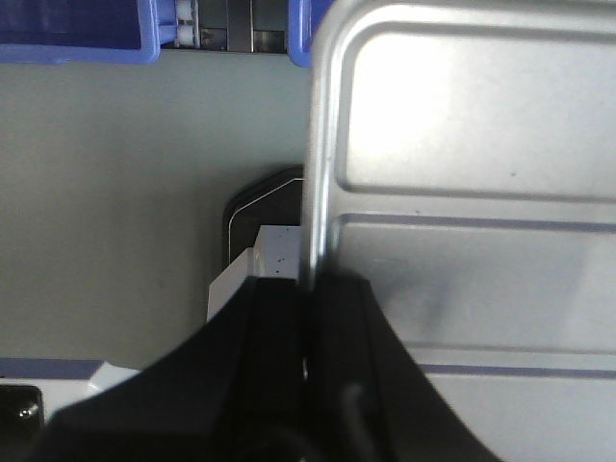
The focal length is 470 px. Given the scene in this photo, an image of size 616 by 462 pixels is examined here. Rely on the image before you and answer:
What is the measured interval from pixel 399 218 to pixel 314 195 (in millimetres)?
25

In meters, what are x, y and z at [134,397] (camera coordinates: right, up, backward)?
(-0.023, -0.026, -0.067)

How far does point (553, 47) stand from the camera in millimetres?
117

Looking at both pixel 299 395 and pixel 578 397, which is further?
pixel 578 397

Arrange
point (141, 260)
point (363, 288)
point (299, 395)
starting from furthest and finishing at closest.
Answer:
point (141, 260) → point (363, 288) → point (299, 395)

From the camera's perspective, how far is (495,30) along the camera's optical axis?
4.52 inches

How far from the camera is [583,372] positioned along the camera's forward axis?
14.7 centimetres

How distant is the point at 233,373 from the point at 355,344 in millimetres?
25

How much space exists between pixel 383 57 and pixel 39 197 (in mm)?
1076

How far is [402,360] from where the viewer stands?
3.36 inches

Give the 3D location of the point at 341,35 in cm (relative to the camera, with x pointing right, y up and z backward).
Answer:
(1.0, 4.1, -11.2)

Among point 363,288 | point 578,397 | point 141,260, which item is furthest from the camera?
point 141,260

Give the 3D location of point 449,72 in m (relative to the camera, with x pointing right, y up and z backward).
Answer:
(0.038, 0.034, -0.118)

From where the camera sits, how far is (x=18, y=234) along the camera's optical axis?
1081mm

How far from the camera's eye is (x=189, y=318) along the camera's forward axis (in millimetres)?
1158

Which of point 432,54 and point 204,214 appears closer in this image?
point 432,54

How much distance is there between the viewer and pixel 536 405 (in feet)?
0.496

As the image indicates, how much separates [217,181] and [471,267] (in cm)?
88.5

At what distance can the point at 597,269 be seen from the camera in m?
0.135

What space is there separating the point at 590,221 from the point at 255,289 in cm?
9.4

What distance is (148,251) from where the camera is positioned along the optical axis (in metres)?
0.905

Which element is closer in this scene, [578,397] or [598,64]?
[598,64]

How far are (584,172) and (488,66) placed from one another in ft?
0.128
